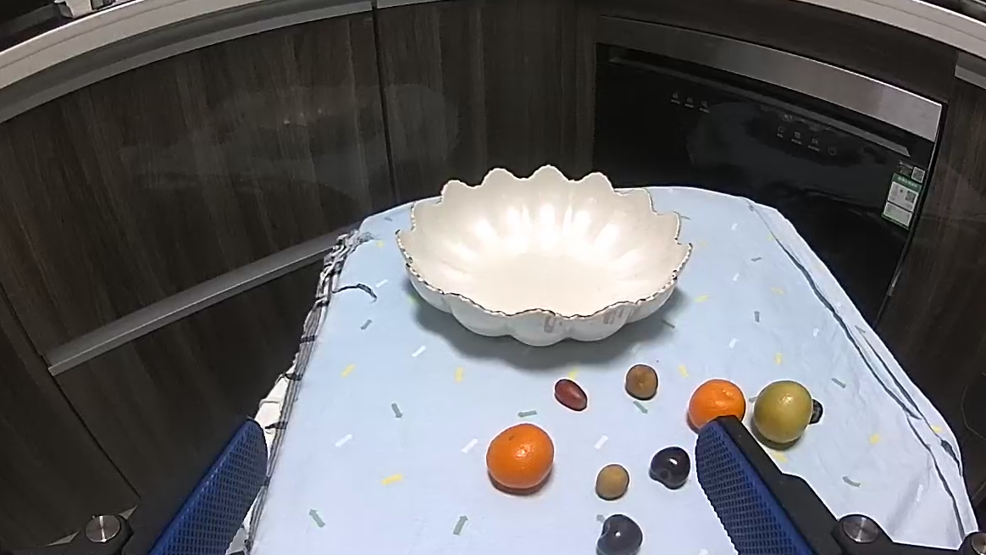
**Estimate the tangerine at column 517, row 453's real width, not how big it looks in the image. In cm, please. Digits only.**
4.4

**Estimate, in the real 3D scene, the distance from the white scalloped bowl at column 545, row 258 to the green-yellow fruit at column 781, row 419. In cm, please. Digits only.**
31.3

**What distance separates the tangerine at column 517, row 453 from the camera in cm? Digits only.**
32.2

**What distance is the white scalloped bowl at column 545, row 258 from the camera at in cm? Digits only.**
57.1

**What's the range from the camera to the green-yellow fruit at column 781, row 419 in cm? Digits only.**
32.3

